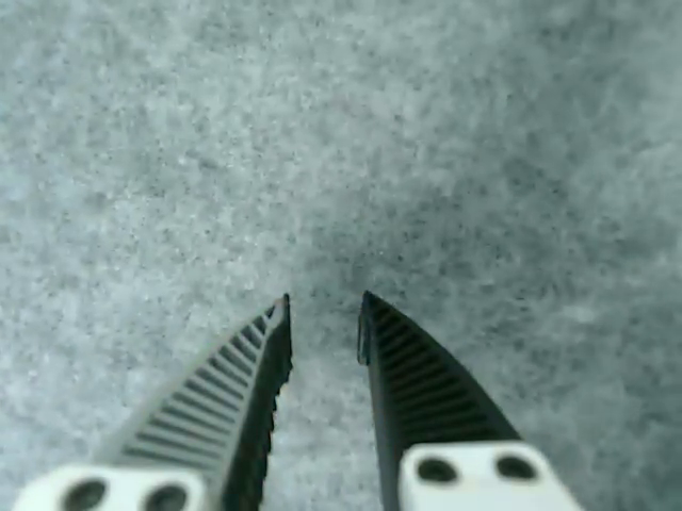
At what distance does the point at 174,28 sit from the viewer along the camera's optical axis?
146 mm

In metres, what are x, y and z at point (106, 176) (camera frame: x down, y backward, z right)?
(-0.024, -0.154, -0.071)

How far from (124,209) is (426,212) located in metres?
0.095

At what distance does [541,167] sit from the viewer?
0.457 ft

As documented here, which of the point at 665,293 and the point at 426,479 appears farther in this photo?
the point at 665,293

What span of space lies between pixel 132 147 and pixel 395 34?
0.087m

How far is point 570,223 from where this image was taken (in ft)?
0.463

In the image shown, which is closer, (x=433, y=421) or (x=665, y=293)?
(x=433, y=421)

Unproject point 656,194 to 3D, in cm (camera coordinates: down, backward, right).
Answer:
(-1.6, -13.8, 9.3)

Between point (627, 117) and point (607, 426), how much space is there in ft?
0.304

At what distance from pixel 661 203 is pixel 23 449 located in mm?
218

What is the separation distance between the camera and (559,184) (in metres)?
0.140

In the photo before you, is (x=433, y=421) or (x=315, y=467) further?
(x=315, y=467)

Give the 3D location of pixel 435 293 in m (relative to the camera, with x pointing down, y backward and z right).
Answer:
(0.013, -0.148, 0.032)

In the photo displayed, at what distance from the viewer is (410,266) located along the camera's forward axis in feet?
0.483

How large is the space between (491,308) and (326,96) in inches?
3.17

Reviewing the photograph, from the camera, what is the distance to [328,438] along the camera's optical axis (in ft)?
0.522

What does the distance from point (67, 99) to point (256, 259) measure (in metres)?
0.077

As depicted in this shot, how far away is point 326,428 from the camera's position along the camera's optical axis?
15.9cm

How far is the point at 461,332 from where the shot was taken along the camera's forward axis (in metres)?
0.149

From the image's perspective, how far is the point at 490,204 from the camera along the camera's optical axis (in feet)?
0.466
